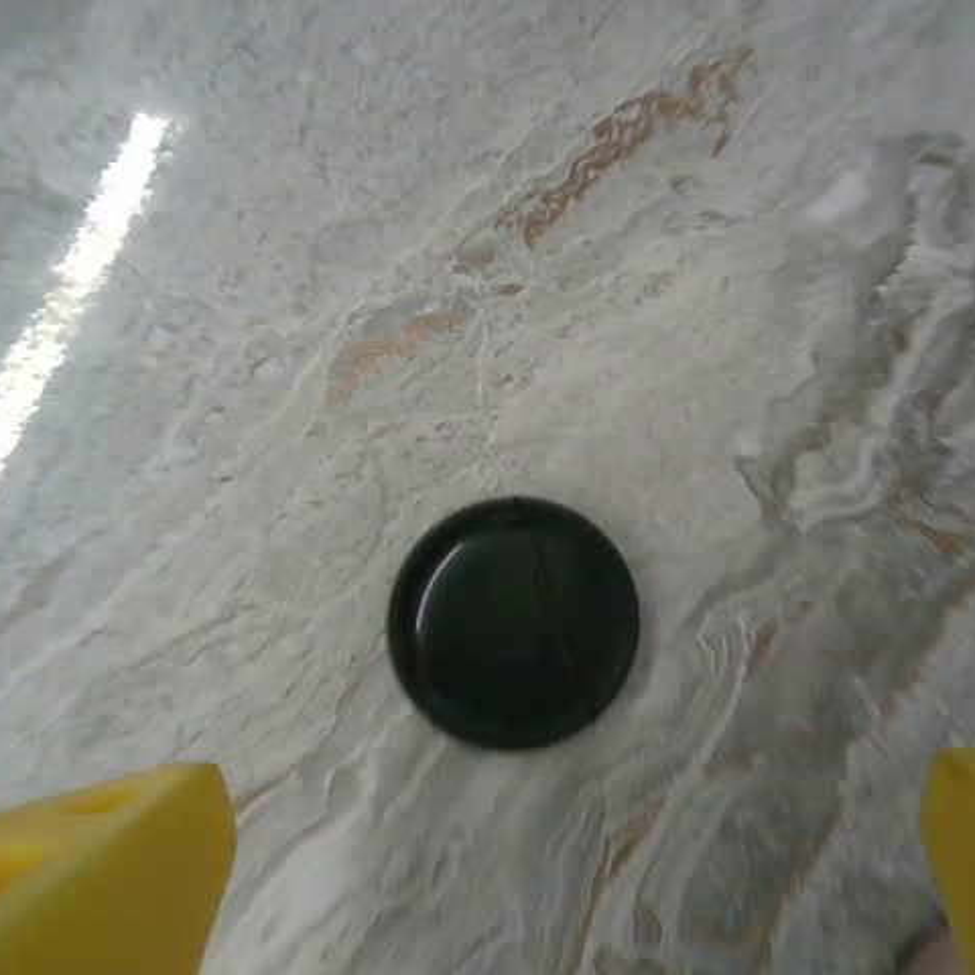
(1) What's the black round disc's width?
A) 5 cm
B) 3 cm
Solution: A) 5 cm
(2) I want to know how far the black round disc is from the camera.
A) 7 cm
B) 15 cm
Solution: B) 15 cm
